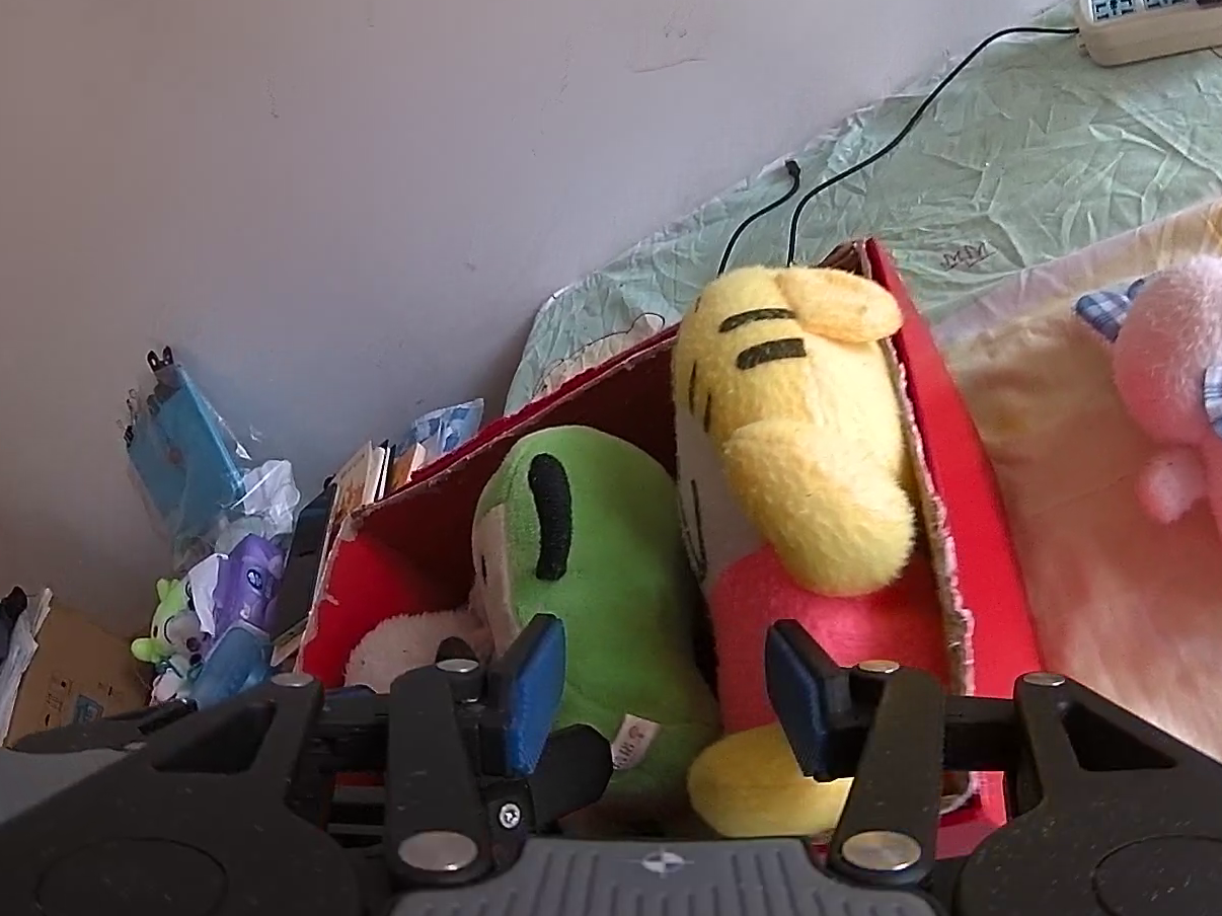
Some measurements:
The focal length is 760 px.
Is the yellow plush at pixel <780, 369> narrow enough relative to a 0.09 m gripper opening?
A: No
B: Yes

B

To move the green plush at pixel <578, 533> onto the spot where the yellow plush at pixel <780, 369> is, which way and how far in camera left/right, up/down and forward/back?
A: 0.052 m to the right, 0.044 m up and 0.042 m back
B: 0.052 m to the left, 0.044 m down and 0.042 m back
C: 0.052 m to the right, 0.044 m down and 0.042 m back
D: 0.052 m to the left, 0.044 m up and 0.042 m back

A

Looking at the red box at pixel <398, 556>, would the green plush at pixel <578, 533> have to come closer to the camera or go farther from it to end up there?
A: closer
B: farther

B

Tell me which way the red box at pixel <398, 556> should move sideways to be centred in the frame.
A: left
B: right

B

